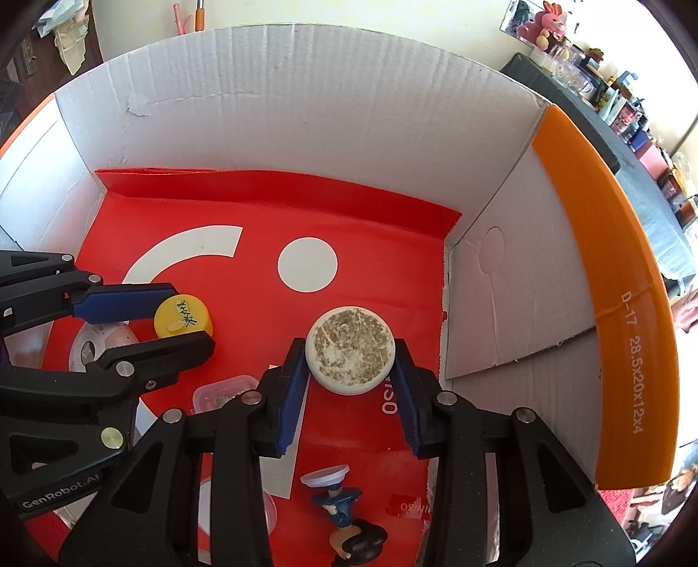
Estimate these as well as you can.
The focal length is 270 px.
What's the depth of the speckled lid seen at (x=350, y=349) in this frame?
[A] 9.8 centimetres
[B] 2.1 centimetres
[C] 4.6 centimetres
A

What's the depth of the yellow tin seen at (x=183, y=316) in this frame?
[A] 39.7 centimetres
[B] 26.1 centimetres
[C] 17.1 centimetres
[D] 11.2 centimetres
D

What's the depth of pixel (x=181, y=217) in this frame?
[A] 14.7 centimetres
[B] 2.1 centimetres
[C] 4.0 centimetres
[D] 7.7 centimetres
A

